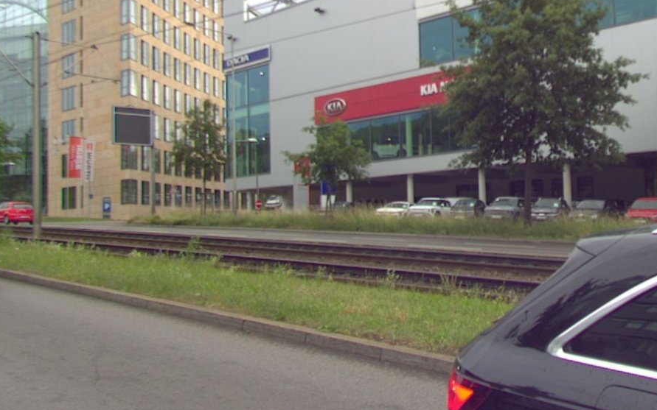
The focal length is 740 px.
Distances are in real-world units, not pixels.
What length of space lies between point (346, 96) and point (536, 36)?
25400 millimetres

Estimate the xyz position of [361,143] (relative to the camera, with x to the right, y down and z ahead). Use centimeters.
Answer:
(174, -300, 3723)

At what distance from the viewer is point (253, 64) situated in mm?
60705

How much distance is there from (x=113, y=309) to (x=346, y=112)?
42.9 m

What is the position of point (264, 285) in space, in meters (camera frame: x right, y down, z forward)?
(-0.83, 1.08, 10.48)

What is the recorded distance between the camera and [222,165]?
1910 inches

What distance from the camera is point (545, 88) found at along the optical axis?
2687cm

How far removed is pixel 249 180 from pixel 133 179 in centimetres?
1825

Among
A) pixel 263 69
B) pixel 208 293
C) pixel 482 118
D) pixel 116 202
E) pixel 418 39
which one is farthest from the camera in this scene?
pixel 116 202

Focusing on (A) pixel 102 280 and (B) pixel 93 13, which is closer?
(A) pixel 102 280

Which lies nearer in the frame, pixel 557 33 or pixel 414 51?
pixel 557 33

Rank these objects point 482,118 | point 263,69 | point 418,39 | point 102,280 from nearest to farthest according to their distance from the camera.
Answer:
point 102,280 → point 482,118 → point 418,39 → point 263,69

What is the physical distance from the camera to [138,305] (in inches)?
394

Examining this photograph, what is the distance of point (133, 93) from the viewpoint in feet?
250

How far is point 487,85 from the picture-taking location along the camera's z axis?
2746cm

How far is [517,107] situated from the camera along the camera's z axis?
26035mm

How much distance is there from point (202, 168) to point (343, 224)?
13276 mm

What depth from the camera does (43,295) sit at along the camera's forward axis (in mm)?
11963

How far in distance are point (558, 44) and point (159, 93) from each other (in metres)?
61.3

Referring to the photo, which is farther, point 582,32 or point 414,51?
point 414,51

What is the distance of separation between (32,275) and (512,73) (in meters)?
23.2

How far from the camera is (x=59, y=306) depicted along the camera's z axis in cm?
1054

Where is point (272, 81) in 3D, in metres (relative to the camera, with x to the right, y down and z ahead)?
(-4.22, -9.46, 59.26)
